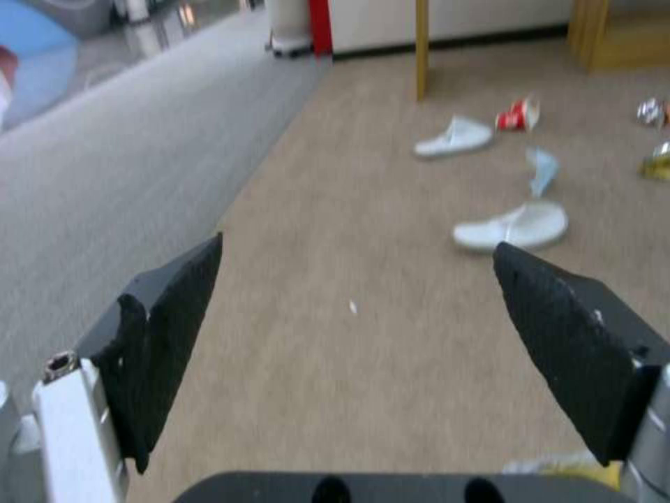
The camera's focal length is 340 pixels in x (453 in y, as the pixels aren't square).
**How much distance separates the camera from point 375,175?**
105.6 cm.

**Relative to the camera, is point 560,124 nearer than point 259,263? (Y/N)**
N.

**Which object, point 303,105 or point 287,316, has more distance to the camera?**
Point 303,105.

